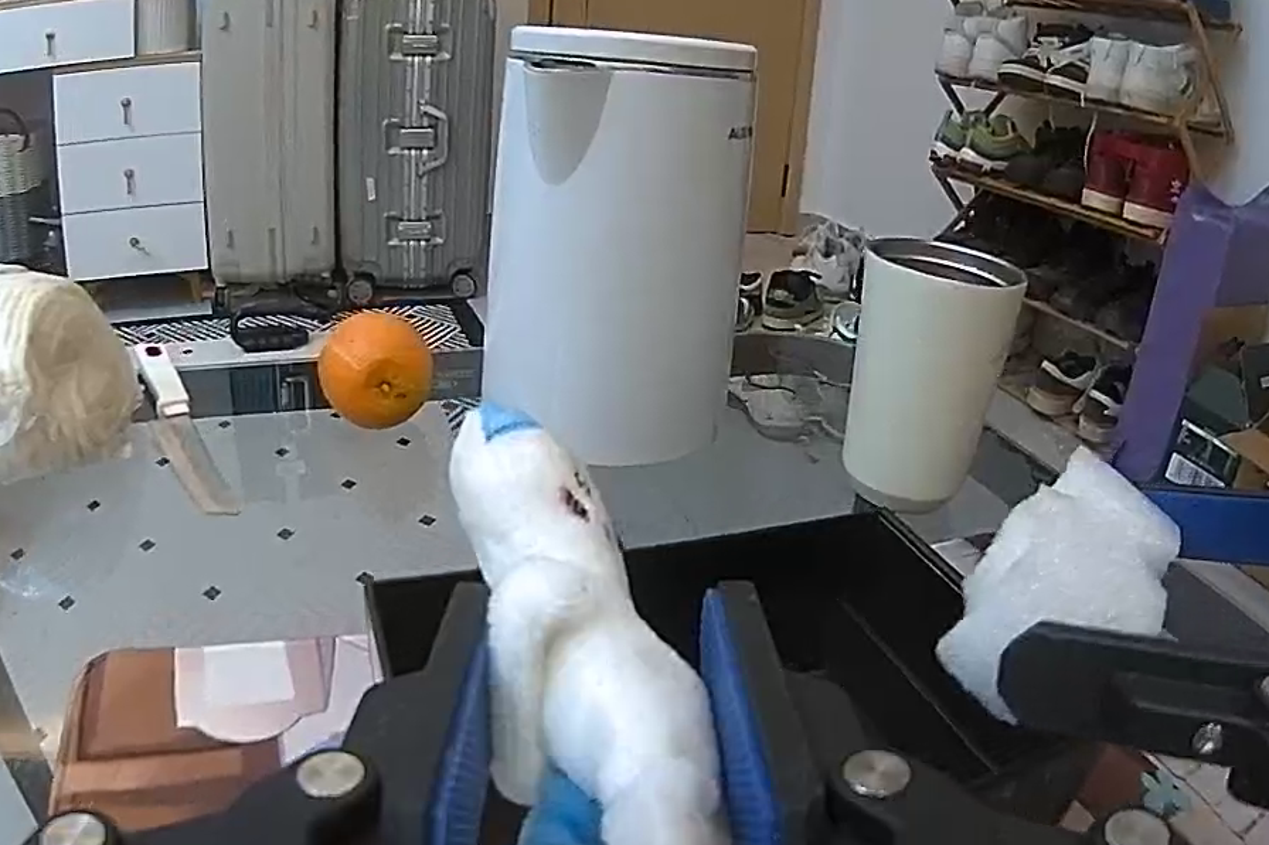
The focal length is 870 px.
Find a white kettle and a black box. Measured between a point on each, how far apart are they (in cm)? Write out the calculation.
White kettle: at (619, 241), depth ~ 42.5 cm
Black box: at (412, 602), depth ~ 23.4 cm
Difference in the image plane ~ 14.4 cm
Depth difference = 42.5 - 23.4 = 19.1 cm
Total distance = sqrt(difference in the image plane**2 + depth difference**2) = sqrt(14.4**2 + 19.1**2) = 23.9 cm
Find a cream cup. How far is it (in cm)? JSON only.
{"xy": [929, 371], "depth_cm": 40.0}
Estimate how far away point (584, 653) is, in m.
0.106
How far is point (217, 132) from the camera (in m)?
1.699
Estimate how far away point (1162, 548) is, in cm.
17.3
